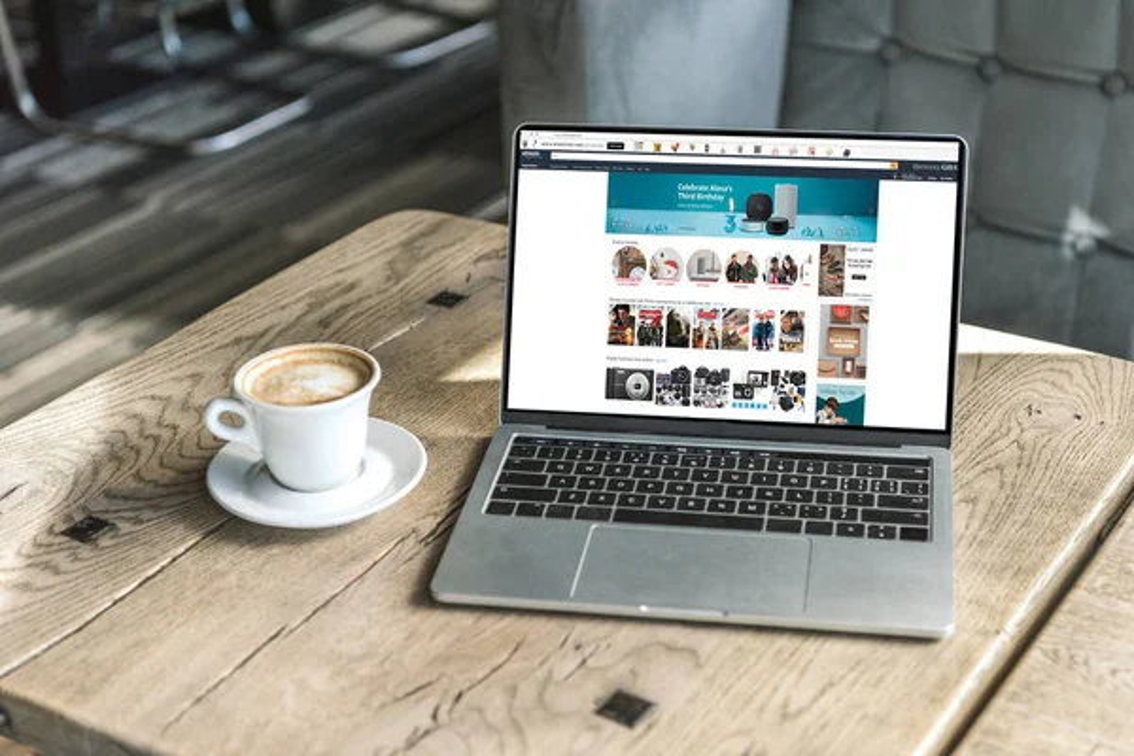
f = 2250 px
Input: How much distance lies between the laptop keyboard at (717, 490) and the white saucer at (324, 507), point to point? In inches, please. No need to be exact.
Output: Around 10 in
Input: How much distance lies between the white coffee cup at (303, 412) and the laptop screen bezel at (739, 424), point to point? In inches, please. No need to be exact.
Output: Around 12 in
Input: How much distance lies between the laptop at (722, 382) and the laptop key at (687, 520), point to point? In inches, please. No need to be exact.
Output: Around 5 in
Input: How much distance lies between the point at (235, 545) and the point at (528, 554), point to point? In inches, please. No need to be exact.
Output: Around 7 in
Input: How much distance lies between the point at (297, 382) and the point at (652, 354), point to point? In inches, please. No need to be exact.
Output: Around 9 in
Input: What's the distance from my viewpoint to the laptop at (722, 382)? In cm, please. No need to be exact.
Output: Around 148 cm
